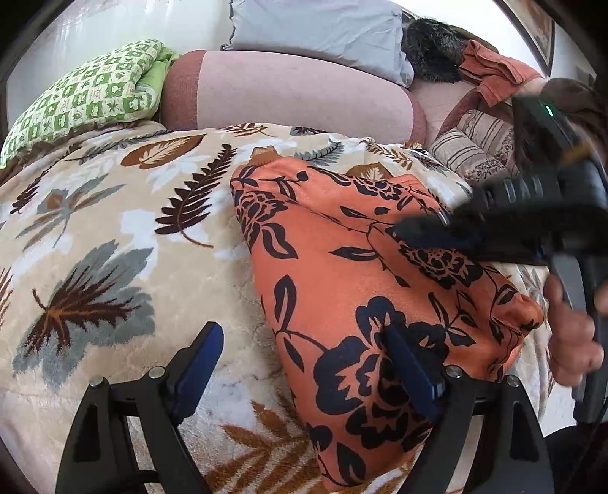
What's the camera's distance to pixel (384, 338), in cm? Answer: It's 10.1 cm away.
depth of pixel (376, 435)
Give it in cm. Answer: About 7.5 cm from the camera.
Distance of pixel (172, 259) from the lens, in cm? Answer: It's about 17.4 cm away.
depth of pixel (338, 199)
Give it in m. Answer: 0.214 m.
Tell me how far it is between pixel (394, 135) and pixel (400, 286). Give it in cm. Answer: 65.6 cm or so.
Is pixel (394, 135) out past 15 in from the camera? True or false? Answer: true
